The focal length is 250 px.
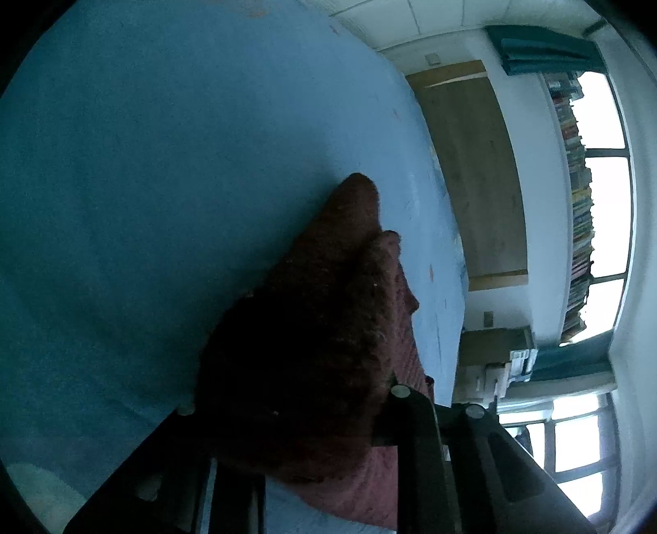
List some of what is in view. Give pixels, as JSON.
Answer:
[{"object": "sweater", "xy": [328, 349]}]

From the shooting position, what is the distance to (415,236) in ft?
1.614

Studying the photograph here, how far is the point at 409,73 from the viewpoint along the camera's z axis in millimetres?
1178

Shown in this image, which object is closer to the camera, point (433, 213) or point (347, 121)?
point (347, 121)

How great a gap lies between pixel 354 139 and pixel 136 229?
287 mm

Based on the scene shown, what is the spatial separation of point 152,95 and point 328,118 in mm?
201

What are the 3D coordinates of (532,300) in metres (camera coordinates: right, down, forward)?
(1.605, 0.193, 1.521)

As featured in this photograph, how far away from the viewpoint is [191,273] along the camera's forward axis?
11.3 cm

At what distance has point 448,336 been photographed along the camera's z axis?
2.639ft

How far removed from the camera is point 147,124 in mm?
88

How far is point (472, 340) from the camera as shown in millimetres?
1815

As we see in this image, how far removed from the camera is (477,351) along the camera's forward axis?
5.524ft

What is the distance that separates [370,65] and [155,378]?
2.288ft

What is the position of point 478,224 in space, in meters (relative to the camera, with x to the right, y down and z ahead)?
(0.982, -0.338, 1.439)

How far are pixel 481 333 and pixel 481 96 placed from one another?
180.7 centimetres

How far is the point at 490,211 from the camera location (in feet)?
4.480

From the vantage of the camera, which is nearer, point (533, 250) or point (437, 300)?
point (437, 300)

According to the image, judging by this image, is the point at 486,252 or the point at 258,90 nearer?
the point at 258,90
